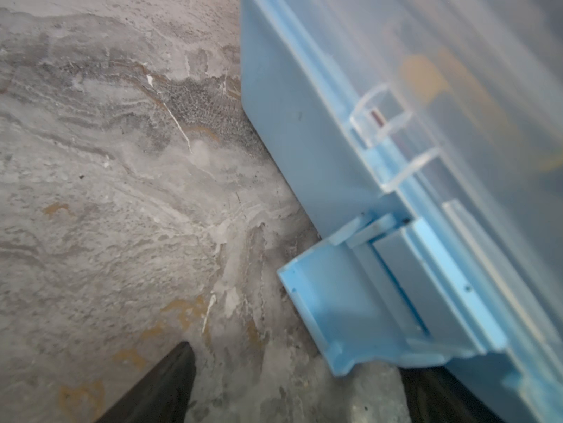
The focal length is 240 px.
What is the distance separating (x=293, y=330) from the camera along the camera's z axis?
112mm

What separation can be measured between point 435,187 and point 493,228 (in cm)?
1.7

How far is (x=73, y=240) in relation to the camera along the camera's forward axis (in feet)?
0.36

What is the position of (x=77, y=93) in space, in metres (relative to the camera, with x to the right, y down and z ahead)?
(-0.108, -0.058, 0.135)

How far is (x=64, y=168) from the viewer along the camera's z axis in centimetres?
12.0

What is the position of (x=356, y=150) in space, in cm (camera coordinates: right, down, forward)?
(2.2, -1.6, 6.7)

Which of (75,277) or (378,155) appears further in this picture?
(75,277)

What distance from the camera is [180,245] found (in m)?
0.12

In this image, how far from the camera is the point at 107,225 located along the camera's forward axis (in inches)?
4.53

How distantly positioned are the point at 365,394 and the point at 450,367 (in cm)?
5.3

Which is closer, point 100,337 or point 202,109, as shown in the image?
point 100,337

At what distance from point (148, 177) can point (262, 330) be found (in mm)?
91

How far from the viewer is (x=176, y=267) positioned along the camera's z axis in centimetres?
11.3

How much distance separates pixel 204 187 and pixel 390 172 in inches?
3.79

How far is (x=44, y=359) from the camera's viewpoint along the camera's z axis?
0.311ft

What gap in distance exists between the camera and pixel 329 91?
73 millimetres

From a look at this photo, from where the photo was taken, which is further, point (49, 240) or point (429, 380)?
point (49, 240)
